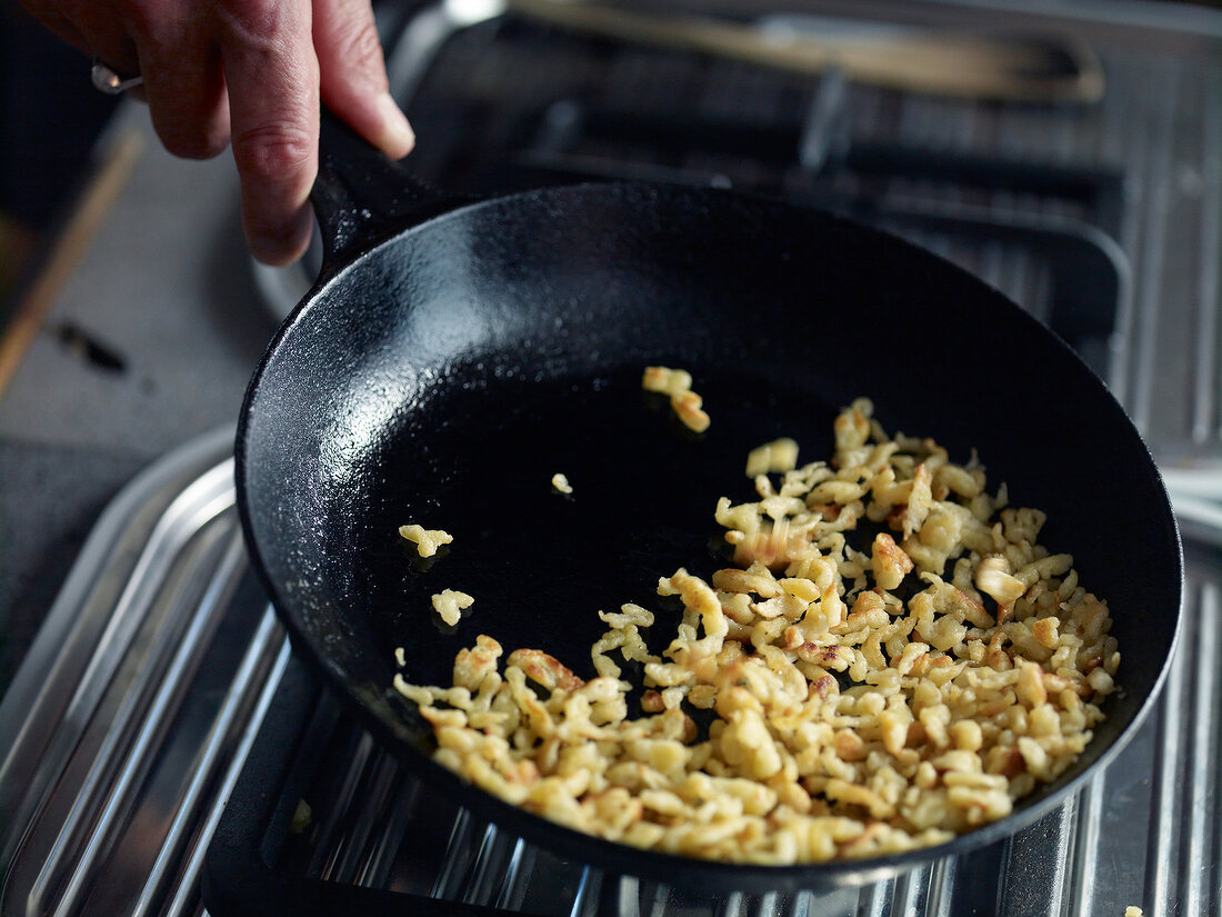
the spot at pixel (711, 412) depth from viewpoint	47.8 centimetres
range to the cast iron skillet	48.2 centimetres
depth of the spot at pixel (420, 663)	41.4 centimetres
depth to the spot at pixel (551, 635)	42.3 centimetres
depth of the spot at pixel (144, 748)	42.6 centimetres
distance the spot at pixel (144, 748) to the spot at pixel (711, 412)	16.8 centimetres
